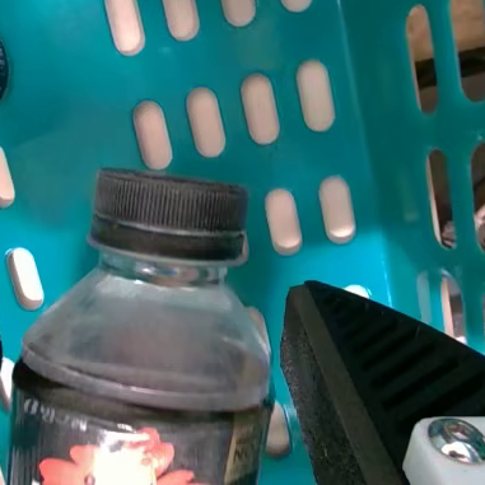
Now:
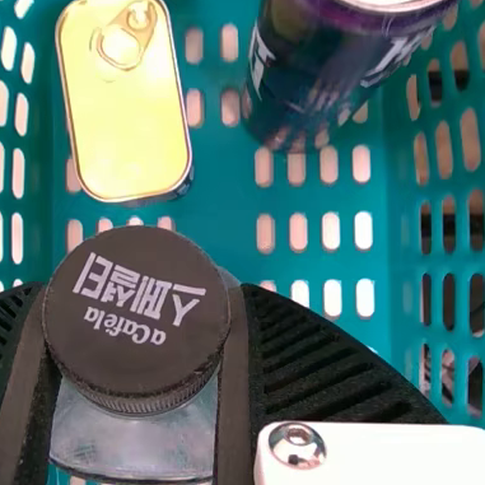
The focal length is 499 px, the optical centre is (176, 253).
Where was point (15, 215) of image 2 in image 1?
out of view
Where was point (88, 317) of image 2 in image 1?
out of view
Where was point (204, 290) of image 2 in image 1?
out of view
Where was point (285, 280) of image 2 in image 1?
hidden
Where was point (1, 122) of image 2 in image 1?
out of view
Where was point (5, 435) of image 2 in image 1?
on the gripper
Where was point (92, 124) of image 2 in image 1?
out of view
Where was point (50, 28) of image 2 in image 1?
out of view
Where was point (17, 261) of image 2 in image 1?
out of view
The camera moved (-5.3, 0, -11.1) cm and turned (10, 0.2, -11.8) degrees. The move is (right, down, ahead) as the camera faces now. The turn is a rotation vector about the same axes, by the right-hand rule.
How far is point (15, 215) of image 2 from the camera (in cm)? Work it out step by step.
Same point in image 1: out of view, so can't triangulate
Estimated depth ≈ 25.4 cm
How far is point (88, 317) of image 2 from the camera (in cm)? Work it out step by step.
Same point in image 1: out of view, so can't triangulate
Estimated depth ≈ 10.4 cm
